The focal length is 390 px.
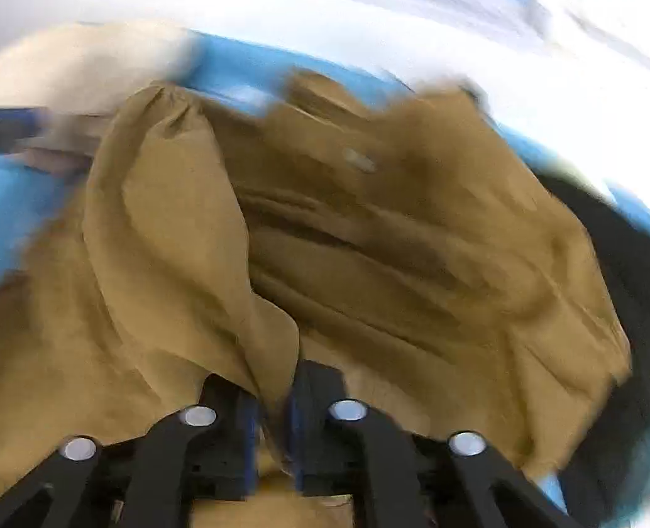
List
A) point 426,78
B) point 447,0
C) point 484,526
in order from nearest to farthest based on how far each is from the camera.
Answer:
point 484,526, point 447,0, point 426,78

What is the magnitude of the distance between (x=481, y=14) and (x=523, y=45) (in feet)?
0.147

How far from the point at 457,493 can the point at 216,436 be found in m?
0.050

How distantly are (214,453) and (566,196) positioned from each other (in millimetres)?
383

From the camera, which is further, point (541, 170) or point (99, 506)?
point (541, 170)

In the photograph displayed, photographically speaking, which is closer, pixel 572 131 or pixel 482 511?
pixel 482 511

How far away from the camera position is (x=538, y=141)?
0.326m

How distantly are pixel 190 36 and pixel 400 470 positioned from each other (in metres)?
0.484

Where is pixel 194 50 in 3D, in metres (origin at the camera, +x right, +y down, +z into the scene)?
(-0.151, -0.261, 0.400)

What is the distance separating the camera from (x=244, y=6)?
36.3 centimetres

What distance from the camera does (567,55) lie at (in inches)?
9.77

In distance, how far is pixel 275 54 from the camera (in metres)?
0.398

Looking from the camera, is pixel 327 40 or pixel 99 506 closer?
pixel 99 506

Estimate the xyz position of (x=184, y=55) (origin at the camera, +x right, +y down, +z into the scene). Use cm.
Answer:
(-15.3, -23.9, 37.3)

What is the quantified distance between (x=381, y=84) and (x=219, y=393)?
1.195ft

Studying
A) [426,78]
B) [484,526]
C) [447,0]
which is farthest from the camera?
[426,78]

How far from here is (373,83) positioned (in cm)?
37.0

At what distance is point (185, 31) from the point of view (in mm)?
391

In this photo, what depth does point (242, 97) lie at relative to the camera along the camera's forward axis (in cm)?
44.1

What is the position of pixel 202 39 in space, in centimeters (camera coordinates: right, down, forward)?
(-14.9, -29.1, 42.0)

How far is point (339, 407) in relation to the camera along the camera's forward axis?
3.25 inches

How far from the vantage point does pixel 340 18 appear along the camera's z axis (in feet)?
1.086

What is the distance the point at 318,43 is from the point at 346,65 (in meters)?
0.039
